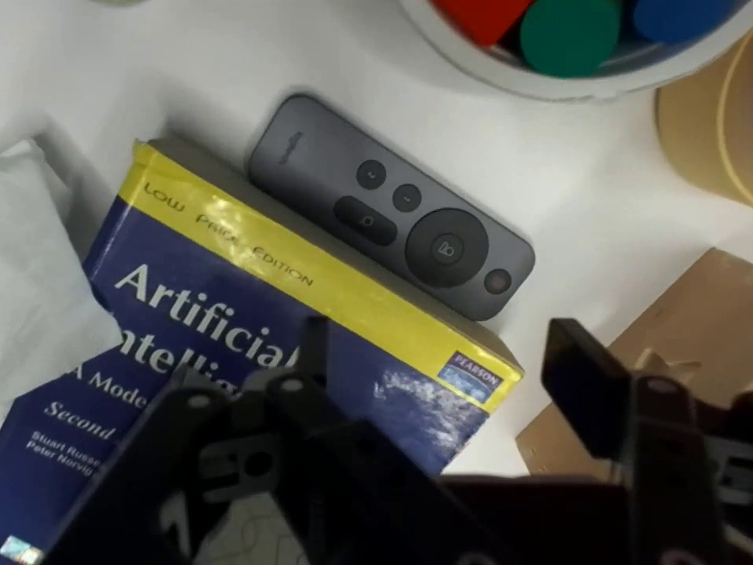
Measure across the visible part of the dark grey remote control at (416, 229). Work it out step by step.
Real span ≈ 14.1 cm
Edge pixels: (266, 127), (512, 295)
Span in pixels = sqrt((512 - 266)^2 + (295 - 127)^2) = 298 px
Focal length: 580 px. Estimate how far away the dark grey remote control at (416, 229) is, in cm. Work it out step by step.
Distance from the camera = focal length * real span / span in pixels = 580 * 14.1 / 298 = 27.4 cm
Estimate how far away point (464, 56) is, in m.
0.193
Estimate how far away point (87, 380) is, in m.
0.251
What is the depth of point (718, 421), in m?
0.118
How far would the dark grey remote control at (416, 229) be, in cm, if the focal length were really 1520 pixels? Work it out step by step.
Distance from the camera = focal length * real span / span in pixels = 1520 * 14.1 / 298 = 71.9 cm
